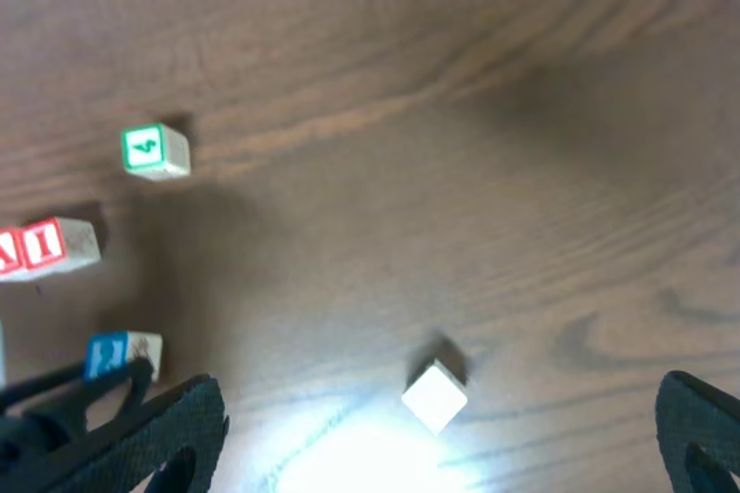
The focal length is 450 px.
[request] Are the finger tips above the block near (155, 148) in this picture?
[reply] no
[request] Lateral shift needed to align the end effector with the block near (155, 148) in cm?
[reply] left: 19.1 cm
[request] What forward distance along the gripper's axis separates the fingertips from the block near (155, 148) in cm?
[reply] 22.8 cm
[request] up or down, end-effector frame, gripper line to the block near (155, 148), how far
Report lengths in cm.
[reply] up: 0.6 cm
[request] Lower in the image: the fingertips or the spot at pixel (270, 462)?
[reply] the spot at pixel (270, 462)
